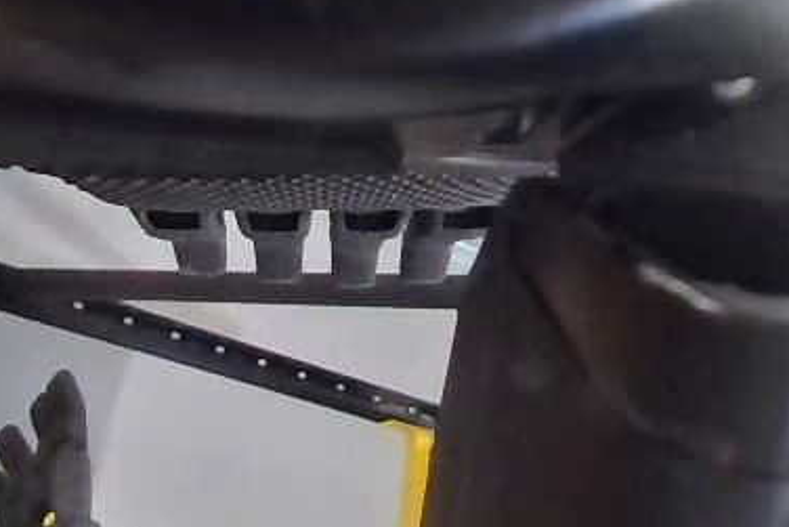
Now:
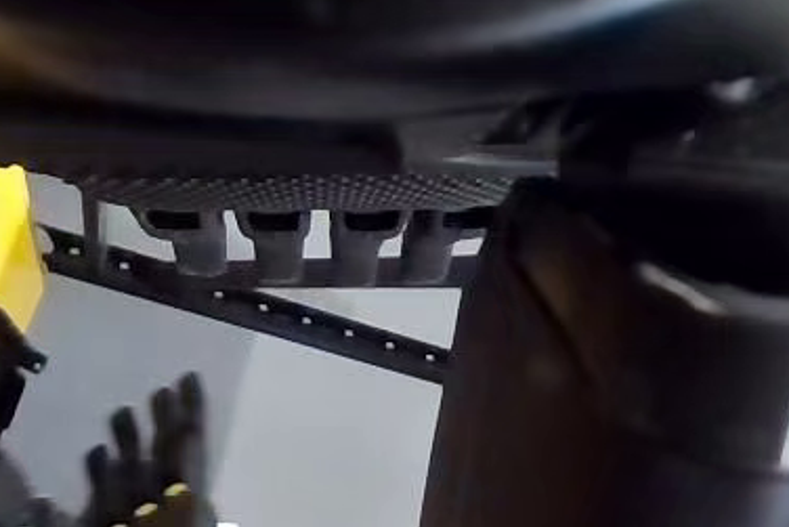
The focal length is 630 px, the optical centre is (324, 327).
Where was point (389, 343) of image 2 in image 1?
[261, 360]
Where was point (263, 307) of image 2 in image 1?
[128, 320]
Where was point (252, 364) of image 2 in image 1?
[115, 380]
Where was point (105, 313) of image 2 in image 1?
out of view
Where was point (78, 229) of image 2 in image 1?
out of view
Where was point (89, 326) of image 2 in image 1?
out of view
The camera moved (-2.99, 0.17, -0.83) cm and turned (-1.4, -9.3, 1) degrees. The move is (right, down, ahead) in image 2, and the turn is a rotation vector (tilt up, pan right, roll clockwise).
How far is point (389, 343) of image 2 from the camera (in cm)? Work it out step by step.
Match in image 1: (261, 360)
Lens distortion: small
With the camera's turn undone = (261, 360) rotated by (1.4, 9.3, -1) degrees = (364, 345)
Parallax in x = 364 − 389 = -25 px
Pixels from centre = 364 − 324 = 40 px
Depth = (focal length × move right − pixels from centre × move ahead) / parallax = (630 × (-2.99) − 40 × (-0.83)) / (-25) = (-1883.7 − (-33.2)) / (-25) = -1850.5 / (-25) = 74.0 cm
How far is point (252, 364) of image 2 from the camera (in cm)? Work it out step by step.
Match in image 1: (115, 380)
Lens distortion: small
With the camera's turn undone = (115, 380) rotated by (1.4, 9.3, -1) degrees = (225, 365)
Parallax in x = 225 − 252 = -27 px
Pixels from centre = 225 − 324 = -99 px
Depth = (focal length × move right − pixels from centre × move ahead) / parallax = (630 × (-2.99) − (-99) × (-0.83)) / (-27) = (-1883.7 − 82.17) / (-27) = -1965.87 / (-27) = 72.8 cm
